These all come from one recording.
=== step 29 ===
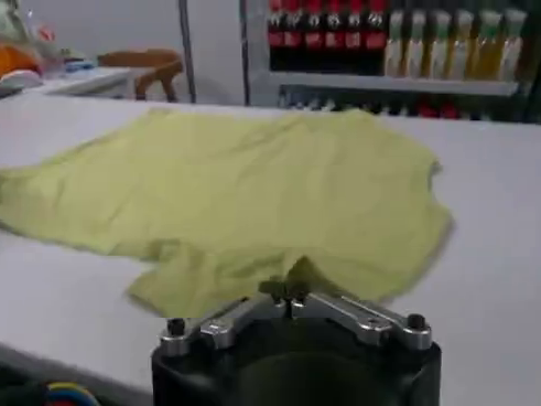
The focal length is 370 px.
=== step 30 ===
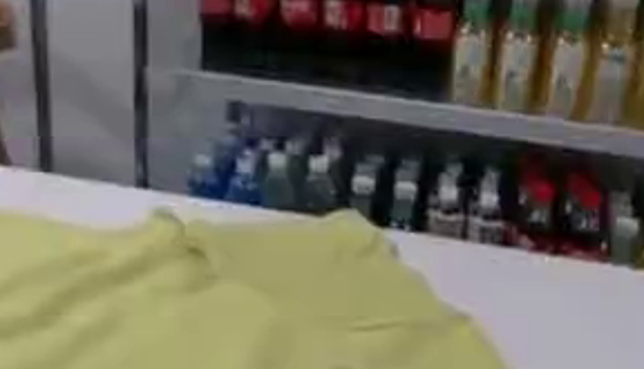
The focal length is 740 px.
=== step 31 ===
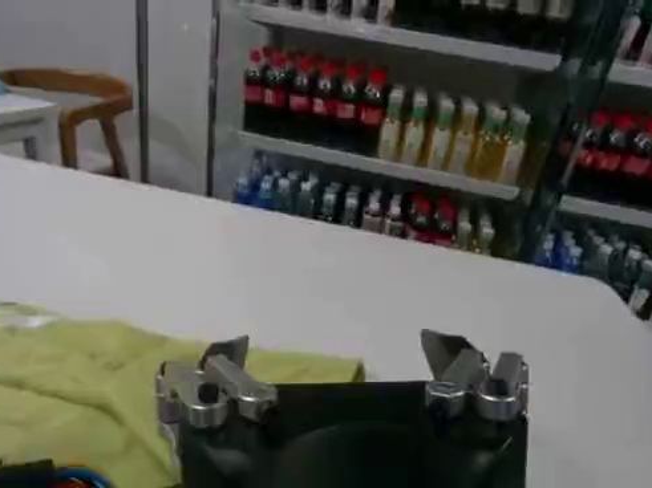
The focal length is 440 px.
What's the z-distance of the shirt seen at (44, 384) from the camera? ~31.5 cm
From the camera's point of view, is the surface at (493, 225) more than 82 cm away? yep
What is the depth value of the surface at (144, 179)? ~216.2 cm
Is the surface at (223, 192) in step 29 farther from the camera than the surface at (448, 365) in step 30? yep
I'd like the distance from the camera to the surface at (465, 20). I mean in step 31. ~119.2 cm
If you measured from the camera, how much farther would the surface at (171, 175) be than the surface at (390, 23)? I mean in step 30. ~80.4 cm
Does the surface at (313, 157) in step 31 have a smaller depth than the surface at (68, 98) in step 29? nope
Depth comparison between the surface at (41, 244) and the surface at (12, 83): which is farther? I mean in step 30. the surface at (12, 83)
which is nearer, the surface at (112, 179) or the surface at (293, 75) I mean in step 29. the surface at (112, 179)
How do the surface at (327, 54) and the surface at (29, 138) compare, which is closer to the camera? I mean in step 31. the surface at (29, 138)
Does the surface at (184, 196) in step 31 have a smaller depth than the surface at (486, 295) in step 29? nope
